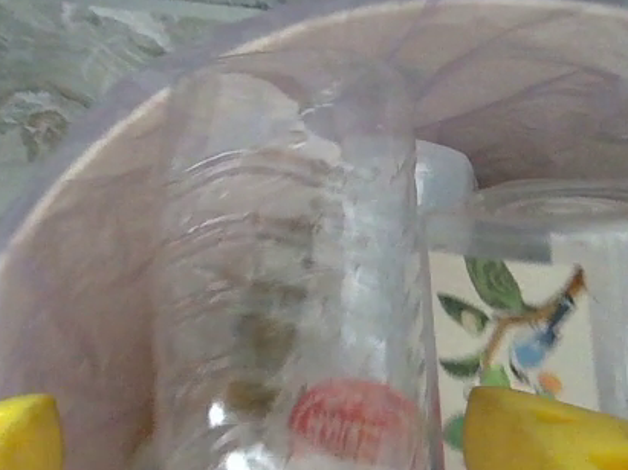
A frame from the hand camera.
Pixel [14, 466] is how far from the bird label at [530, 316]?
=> ~0.103 m
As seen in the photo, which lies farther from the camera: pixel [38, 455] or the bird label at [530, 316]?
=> The bird label at [530, 316]
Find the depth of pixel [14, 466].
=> ~0.076 m
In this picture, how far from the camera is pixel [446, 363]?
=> ~0.152 m
